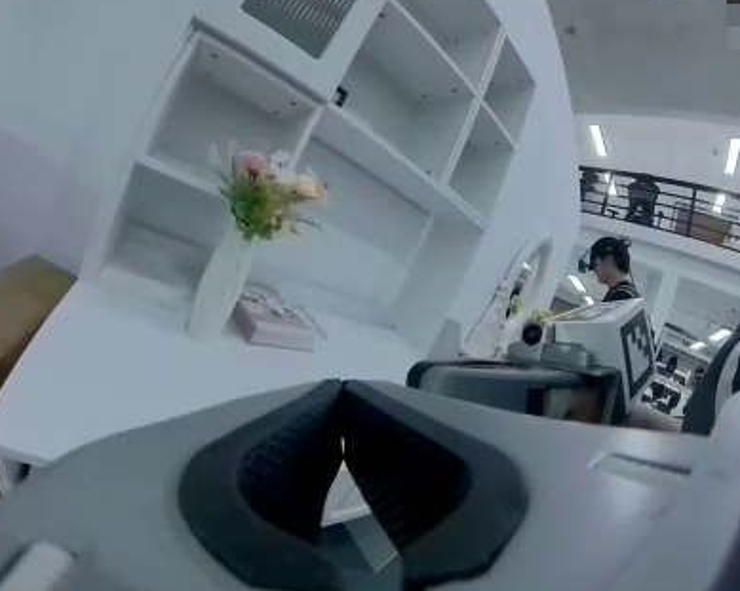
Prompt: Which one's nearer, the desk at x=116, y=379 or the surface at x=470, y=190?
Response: the desk at x=116, y=379

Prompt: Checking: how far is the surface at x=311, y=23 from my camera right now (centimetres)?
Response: around 40.9 cm

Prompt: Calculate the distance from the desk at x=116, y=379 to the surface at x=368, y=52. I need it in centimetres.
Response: around 103.0 cm

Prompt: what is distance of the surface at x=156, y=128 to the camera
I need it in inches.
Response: around 16.1 in

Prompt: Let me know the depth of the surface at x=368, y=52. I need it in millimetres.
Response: around 707 mm

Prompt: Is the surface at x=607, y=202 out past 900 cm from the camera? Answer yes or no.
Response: no

